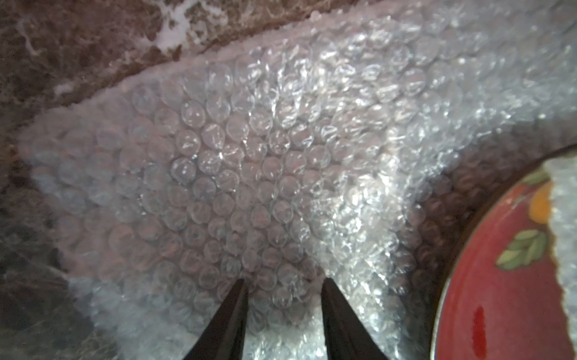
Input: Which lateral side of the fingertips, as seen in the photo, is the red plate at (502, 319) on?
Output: right
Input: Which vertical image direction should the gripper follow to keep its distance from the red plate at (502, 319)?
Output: up
